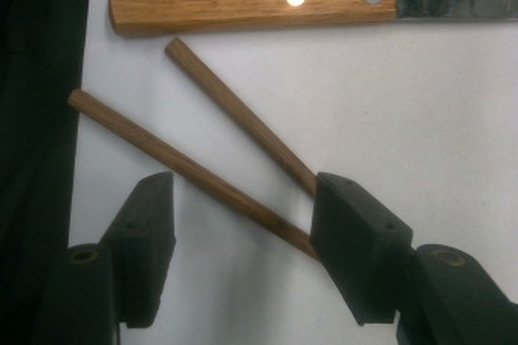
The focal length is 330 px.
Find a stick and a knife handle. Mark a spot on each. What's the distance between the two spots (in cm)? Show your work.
Stick: at (179, 51), depth ≈ 11.4 cm
Knife handle: at (150, 12), depth ≈ 10.7 cm
Offset in the image plane ≈ 1.3 cm
Depth offset = 11.4 − 10.7 = 0.7 cm
Distance = √(offset in the image plane² + depth offset²) = √(1.3² + 0.7²) = 1.5 cm
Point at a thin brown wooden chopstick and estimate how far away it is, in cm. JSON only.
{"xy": [81, 101], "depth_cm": 11.1}
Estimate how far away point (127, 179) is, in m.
0.118
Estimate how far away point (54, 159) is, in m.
0.177
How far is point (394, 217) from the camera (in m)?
0.072
